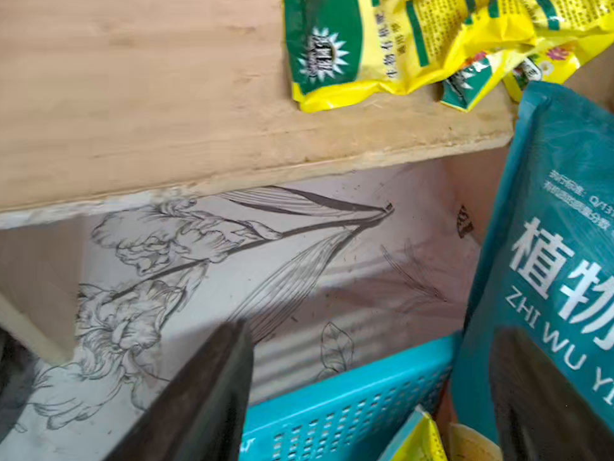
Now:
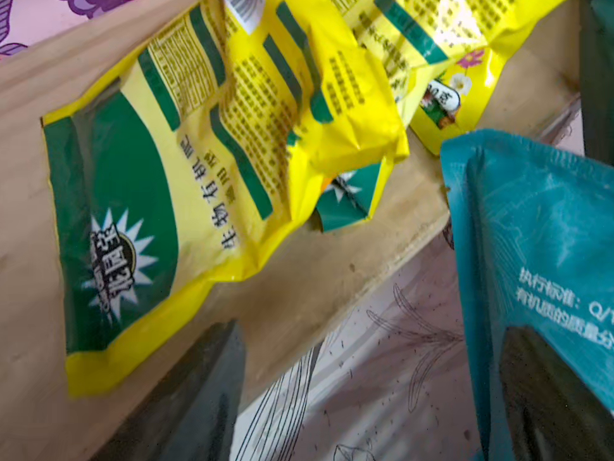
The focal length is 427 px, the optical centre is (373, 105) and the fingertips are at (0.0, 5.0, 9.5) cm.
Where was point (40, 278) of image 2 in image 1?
[270, 46]
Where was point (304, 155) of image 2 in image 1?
[467, 35]
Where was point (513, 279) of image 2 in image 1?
[544, 176]
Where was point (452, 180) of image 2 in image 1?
[524, 112]
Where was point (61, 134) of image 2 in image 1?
out of view
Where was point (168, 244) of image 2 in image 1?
[355, 60]
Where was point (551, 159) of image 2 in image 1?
[594, 113]
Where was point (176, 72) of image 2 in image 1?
out of view
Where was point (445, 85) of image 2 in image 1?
[535, 64]
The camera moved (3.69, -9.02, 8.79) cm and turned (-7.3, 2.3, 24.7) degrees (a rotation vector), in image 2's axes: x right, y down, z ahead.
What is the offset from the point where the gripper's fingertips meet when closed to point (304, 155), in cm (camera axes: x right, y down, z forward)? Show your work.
Match in image 1: (467, 35)
Lens distortion: small
Corrected for the turn = (467, 35) rotated by (7.3, -2.3, -24.7) degrees = (402, -51)
Shift in y = -51 - 155 = -206 px
Pixels from centre = -51 - 105 = -156 px
Depth = (focal length * move down - pixels from centre * move ahead) / shift = (427 * (-9.02) - (-156) * 8.79) / (-206) = (-3851.54 - (-1371.24)) / (-206) = -2480.3 / (-206) = 12.0 cm
Right of the camera = (x - centre x) * depth / focal length = (304 - 373) * 12.0 / 427 = -1.9 cm
Down from the camera = (y - centre y) * depth / focal length = (155 - 105) * 12.0 / 427 = 1.4 cm
Offset = (right, down, depth) - fingertips = (-1.9, 1.4, 12.0) - (0.0, 5.0, 9.5) = (-1.9, -3.6, 2.5) cm
Between the fingers? no
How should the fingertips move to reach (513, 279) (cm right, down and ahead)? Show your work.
Match in image 1: (544, 176)
Lens distortion: small
Corrected for the turn = (544, 176) rotated by (7.3, -2.3, -24.7) degrees = (527, 49)
Shift in y = 49 - 279 = -230 px
Pixels from centre = 49 - 105 = -56 px
Depth = (focal length * move down - pixels from centre * move ahead) / shift = (427 * (-9.02) - (-56) * 8.79) / (-230) = (-3851.54 - (-492.24)) / (-230) = -3359.3 / (-230) = 14.6 cm
Right of the camera ≈ 4.8 cm
Down from the camera ≈ 5.6 cm
Offset = (right, down, depth) - fingertips = (4.8, 5.6, 14.6) - (0.0, 5.0, 9.5) = (4.8, 0.6, 5.1) cm
Between the fingers? no
